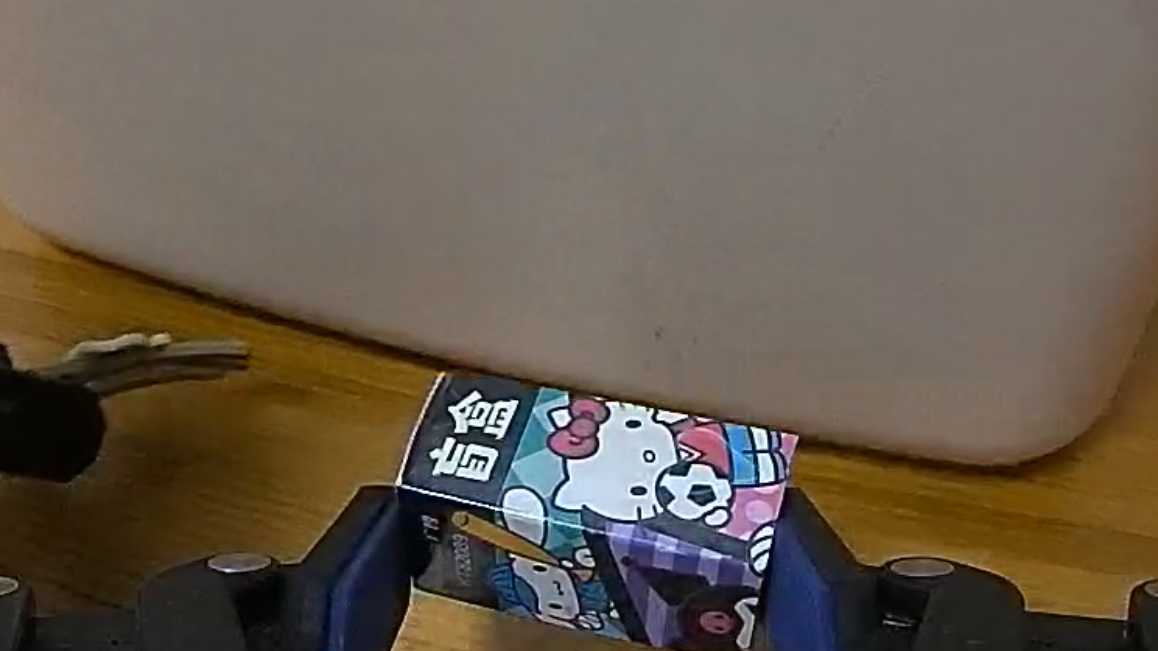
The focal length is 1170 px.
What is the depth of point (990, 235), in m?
0.176
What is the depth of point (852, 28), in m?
0.159
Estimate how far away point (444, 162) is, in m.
0.198
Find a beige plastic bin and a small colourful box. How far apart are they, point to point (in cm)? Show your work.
Beige plastic bin: pixel (763, 44), depth ~ 16.4 cm
Small colourful box: pixel (564, 506), depth ~ 13.0 cm
Offset across the image ~ 6.5 cm
Depth offset = 16.4 - 13.0 = 3.4 cm
Straight-line distance = sqrt(offset across the image**2 + depth offset**2) = sqrt(6.5**2 + 3.4**2) = 7.3 cm
